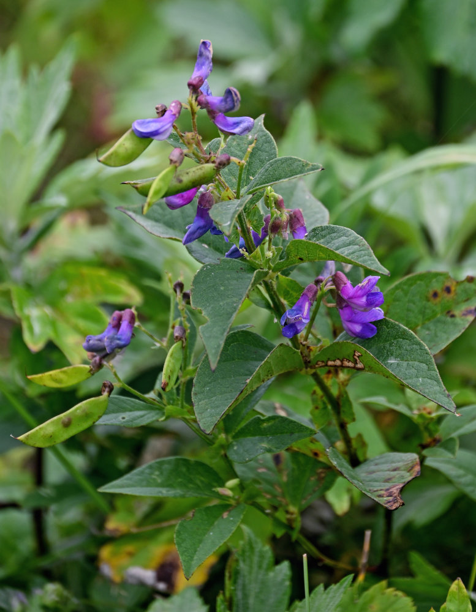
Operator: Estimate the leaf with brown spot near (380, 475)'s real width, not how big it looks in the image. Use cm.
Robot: Around 1.5 cm
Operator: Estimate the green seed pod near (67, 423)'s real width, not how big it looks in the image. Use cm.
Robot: Around 0.7 cm
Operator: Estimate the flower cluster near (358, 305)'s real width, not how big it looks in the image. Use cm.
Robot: Around 1.4 cm
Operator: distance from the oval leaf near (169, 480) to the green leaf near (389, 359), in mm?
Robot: Around 85 mm
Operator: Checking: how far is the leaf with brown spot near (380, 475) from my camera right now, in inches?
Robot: Around 11.7 in
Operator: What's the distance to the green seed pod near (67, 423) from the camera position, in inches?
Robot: Around 11.1 in
